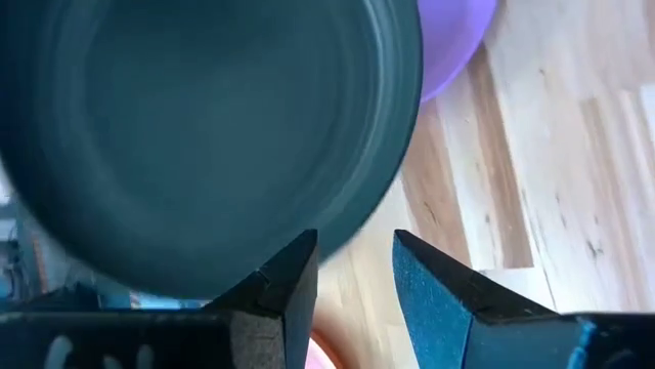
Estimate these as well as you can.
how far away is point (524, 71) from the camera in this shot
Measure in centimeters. Approx. 24.0 cm
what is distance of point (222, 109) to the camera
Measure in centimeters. Approx. 17.4 cm
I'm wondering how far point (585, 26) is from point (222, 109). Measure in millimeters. Approx. 243 mm
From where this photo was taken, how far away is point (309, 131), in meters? Approx. 0.174 m
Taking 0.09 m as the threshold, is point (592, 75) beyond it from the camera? Yes
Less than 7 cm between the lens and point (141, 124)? No
